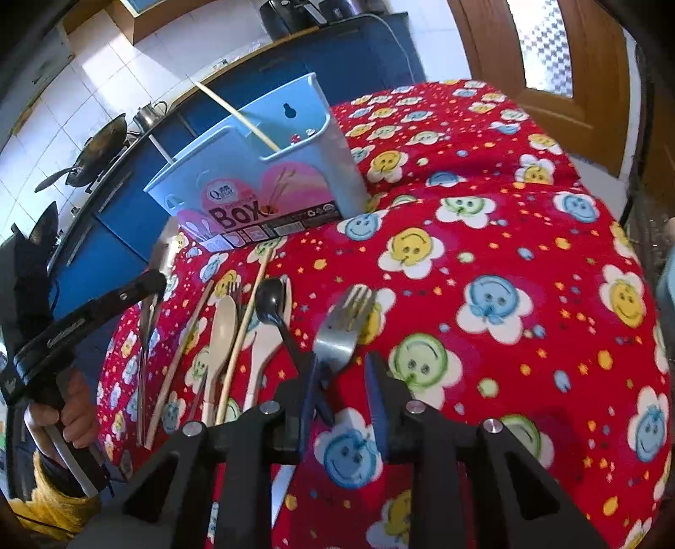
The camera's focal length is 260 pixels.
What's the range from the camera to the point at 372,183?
Roughly 22.2 centimeters from the viewpoint.

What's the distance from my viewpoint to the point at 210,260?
Approximately 25.1 centimeters.

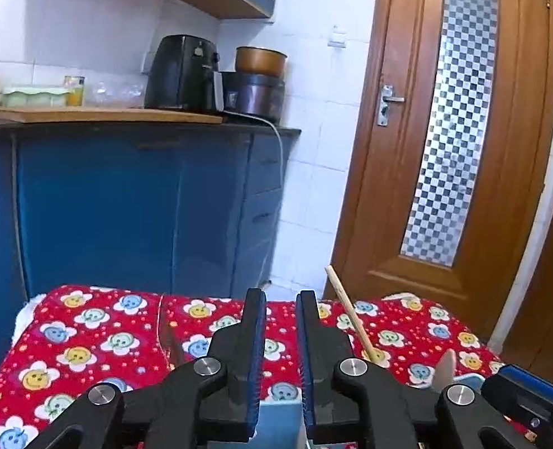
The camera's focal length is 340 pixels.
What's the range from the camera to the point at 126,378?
Roughly 27.7 centimeters from the viewpoint.

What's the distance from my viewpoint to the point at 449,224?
Approximately 136.5 centimeters.

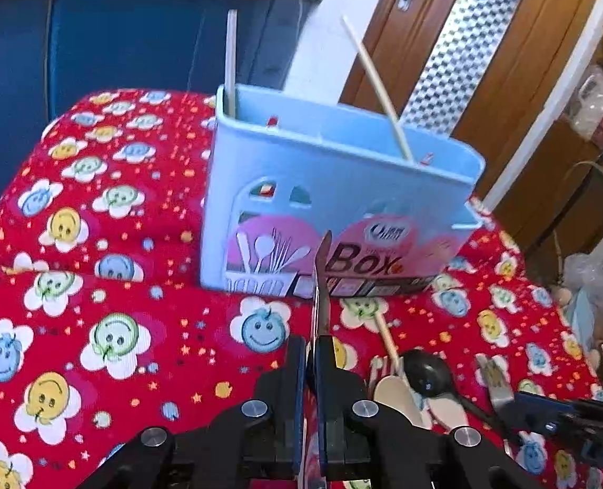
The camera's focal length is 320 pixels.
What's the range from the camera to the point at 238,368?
Roughly 16.2 centimeters from the viewpoint.

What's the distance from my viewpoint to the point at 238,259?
Approximately 17.9 centimeters.

